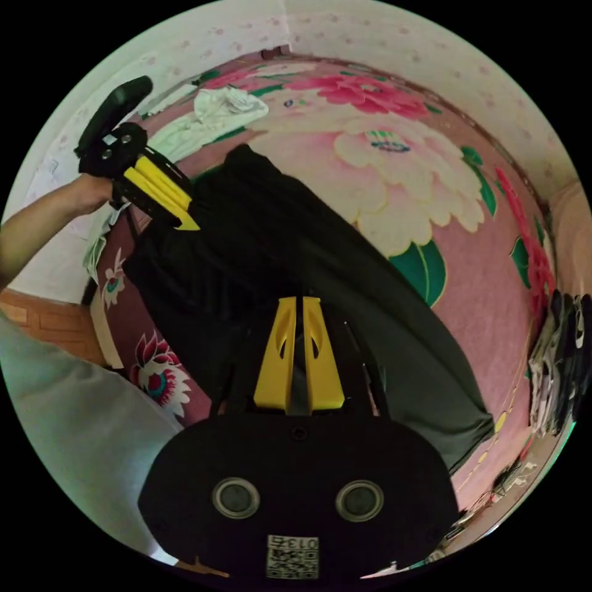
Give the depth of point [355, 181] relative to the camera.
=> 30.3 centimetres.
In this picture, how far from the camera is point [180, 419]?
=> 25.3 centimetres.
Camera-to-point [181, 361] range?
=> 26.4 centimetres.
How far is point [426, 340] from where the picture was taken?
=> 24.6 centimetres.
